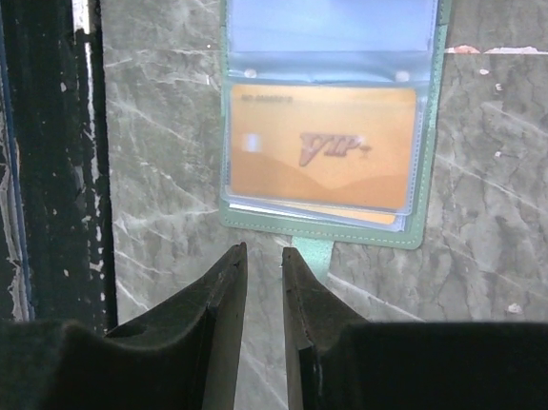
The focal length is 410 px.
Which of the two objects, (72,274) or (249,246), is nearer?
(249,246)

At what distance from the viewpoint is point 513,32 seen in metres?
0.170

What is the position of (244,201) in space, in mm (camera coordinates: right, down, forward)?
(-15, -2, 215)

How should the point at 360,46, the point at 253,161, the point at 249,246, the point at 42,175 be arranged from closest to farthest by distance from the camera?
the point at 360,46, the point at 253,161, the point at 249,246, the point at 42,175

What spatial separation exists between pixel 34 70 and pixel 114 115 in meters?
0.059

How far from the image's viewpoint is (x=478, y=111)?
7.09 inches

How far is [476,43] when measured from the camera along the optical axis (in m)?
0.174

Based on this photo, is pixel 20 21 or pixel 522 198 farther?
pixel 20 21

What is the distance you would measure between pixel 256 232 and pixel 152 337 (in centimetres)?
15.8

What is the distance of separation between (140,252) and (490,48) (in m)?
0.212

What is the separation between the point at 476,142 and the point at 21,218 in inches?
10.73

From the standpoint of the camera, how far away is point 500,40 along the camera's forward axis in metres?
0.171

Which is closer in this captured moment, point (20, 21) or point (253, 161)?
point (253, 161)

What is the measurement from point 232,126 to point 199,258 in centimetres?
8.1

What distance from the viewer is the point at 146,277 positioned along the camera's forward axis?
25.4 centimetres

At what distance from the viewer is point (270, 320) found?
23.5cm

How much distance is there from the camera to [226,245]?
0.764 feet

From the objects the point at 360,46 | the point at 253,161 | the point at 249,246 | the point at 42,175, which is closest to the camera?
the point at 360,46

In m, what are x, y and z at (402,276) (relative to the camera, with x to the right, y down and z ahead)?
(0.065, 0.036, 0.207)

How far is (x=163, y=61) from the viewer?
21.8cm

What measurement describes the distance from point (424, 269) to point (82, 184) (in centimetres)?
20.2

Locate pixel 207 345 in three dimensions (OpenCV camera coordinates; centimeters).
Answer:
(-1.2, 2.5, 7.2)

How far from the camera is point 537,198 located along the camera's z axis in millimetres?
181
